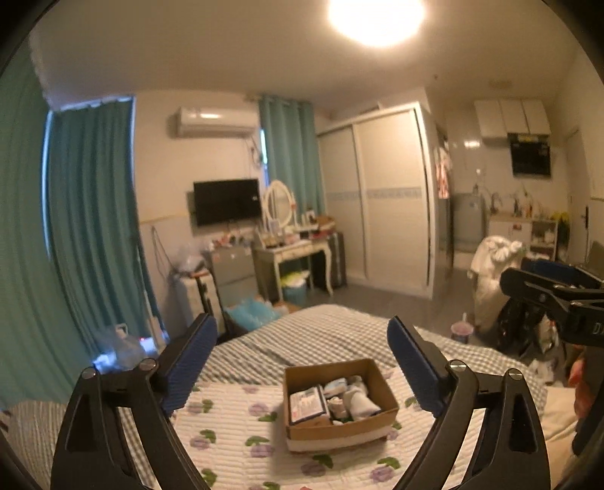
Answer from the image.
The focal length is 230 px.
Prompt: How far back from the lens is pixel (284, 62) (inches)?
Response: 65.9 in

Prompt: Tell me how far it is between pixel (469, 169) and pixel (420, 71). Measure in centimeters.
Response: 177.1 cm

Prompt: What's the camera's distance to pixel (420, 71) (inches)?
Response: 66.1 in

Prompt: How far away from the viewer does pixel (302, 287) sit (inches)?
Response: 95.4 in

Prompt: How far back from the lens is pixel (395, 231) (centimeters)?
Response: 239.1 cm

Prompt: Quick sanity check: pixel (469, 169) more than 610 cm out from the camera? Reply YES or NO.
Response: NO

